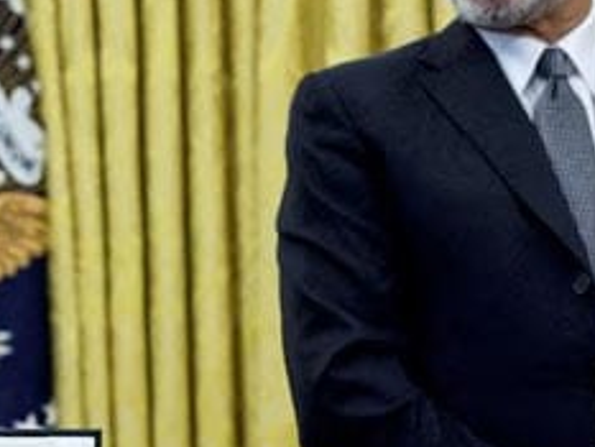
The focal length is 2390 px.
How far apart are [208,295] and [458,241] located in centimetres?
204

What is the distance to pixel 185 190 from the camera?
16.5 feet

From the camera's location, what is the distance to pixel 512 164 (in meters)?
2.97

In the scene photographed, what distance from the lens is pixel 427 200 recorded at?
2.96 meters

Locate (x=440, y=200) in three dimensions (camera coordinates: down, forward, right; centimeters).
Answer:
(-3, 296, 17)

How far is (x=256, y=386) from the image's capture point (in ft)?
16.2

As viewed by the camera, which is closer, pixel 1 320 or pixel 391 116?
pixel 391 116

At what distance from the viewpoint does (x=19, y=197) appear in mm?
4949

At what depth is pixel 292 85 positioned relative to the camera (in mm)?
4977

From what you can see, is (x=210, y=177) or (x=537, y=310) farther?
(x=210, y=177)

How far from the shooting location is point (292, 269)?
2.97 m

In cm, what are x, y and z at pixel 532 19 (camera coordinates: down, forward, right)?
(-26, 310, 30)

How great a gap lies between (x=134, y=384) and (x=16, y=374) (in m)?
0.25

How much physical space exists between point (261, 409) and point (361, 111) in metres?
1.96

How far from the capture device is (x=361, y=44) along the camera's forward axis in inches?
197

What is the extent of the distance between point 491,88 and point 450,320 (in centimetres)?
31

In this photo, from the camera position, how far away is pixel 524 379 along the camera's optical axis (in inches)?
114

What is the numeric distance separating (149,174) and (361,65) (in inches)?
75.0

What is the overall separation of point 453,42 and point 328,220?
0.32m

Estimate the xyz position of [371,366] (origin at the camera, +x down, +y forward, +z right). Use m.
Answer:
(0.17, 2.85, 0.09)

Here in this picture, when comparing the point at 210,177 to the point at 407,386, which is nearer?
the point at 407,386
